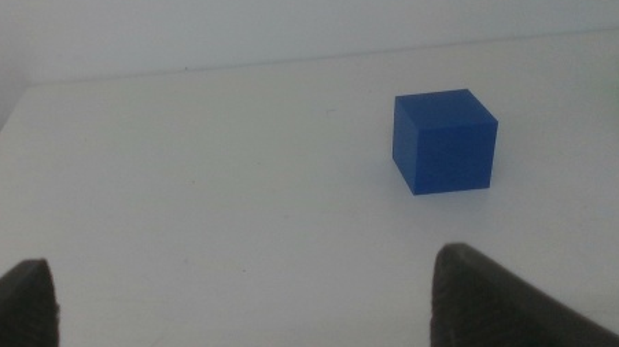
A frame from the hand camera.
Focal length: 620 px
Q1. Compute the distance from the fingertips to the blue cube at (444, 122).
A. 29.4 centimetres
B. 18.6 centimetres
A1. A

